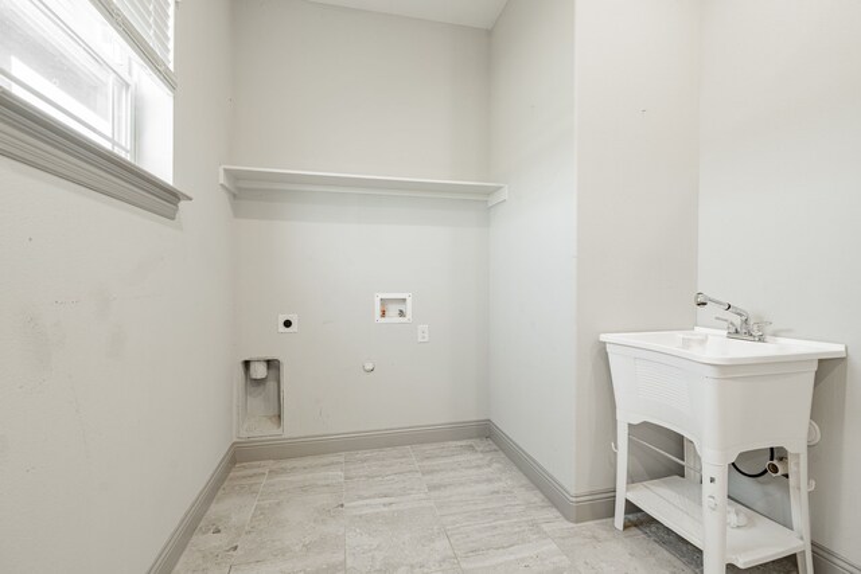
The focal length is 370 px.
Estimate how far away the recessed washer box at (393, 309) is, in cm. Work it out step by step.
Edges: (374, 307), (412, 307)
Real size ≈ 25.0 cm
Apparent size = 412 − 374 = 38 px
Depth = focal length × real size ÷ apparent size = 370 × 25.0 ÷ 38 = 243.4 cm
